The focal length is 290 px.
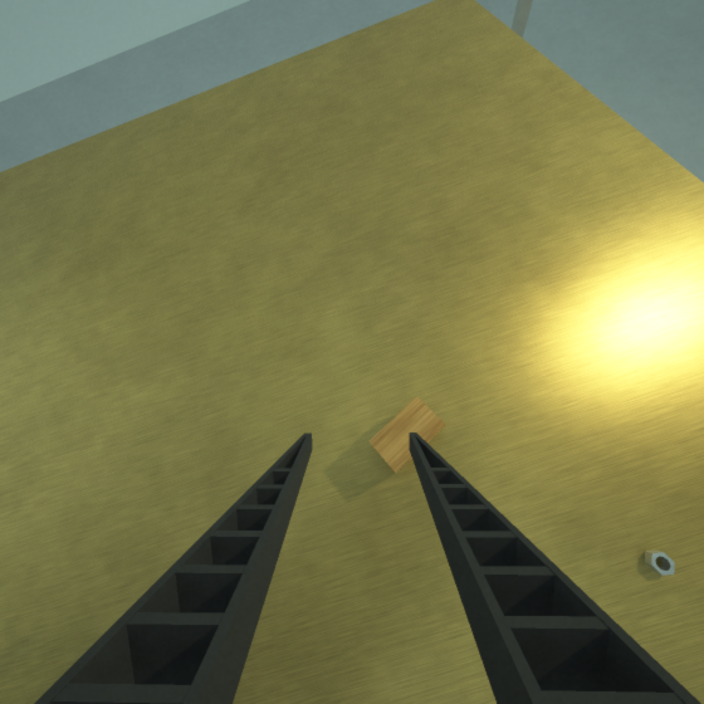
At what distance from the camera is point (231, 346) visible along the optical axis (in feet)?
1.111

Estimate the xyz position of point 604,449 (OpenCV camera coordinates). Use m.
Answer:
(0.208, 0.080, 0.238)

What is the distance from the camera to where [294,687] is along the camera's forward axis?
21.5cm

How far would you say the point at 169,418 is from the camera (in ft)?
1.041

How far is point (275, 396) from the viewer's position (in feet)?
1.002

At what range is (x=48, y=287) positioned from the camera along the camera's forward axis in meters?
0.434

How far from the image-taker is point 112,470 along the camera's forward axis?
1.001 feet

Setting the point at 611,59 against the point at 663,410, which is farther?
the point at 611,59

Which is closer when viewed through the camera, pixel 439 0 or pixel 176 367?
pixel 176 367

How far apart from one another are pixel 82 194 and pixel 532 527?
0.803 metres

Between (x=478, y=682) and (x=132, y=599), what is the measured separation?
288 mm

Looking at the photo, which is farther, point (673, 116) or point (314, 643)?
point (673, 116)

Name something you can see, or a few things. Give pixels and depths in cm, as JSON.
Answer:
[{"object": "nut", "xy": [665, 560], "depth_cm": 20.4}, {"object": "block", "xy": [399, 429], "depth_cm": 23.9}]

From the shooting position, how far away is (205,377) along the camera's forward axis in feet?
1.078

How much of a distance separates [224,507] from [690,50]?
299.3 cm

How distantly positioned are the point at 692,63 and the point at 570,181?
2399 mm

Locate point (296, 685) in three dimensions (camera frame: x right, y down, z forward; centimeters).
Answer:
(-4.2, 24.9, 21.5)

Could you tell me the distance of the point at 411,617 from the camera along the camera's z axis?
0.219 metres
